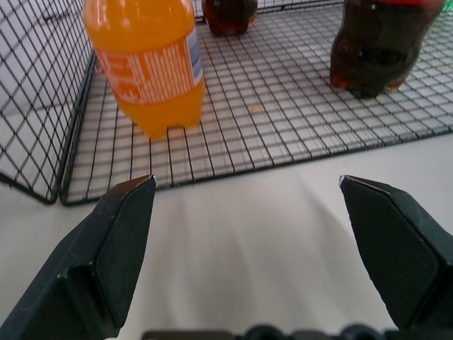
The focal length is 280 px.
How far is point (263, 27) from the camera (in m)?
0.343
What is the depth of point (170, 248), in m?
0.147
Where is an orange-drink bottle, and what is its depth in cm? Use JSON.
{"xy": [148, 70], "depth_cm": 16.5}
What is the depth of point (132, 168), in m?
0.190
